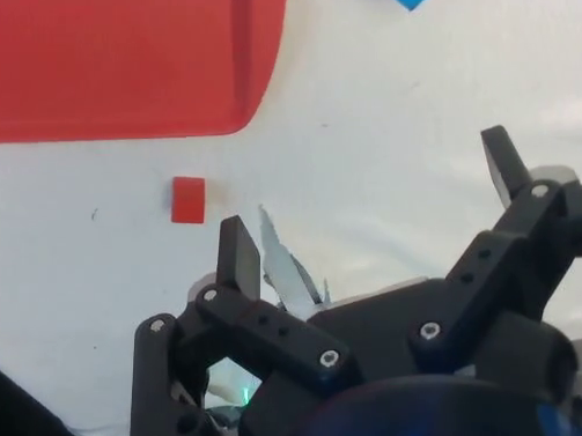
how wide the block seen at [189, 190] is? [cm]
2.8 cm
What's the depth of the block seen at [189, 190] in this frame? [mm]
620 mm
